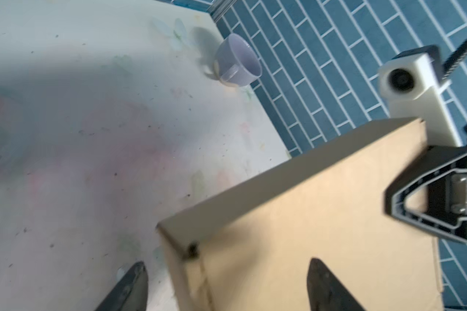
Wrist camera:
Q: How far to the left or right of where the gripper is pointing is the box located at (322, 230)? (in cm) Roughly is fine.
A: 5 centimeters right.
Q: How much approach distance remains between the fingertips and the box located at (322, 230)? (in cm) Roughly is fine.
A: About 3 centimeters along the axis.
